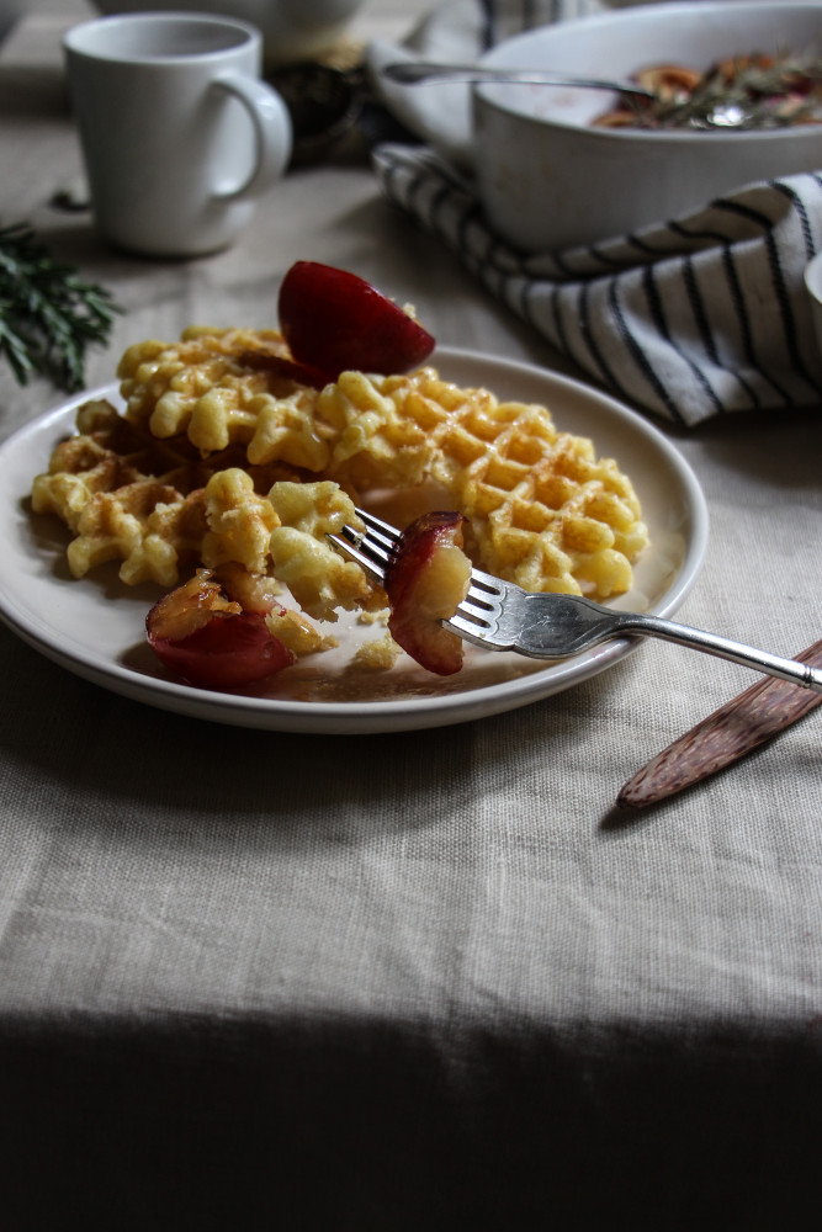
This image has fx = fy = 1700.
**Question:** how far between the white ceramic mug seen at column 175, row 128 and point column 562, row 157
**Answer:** 6.5 inches.

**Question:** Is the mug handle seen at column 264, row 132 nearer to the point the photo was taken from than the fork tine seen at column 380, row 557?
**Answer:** No.

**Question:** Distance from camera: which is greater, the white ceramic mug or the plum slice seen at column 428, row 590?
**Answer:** The white ceramic mug.

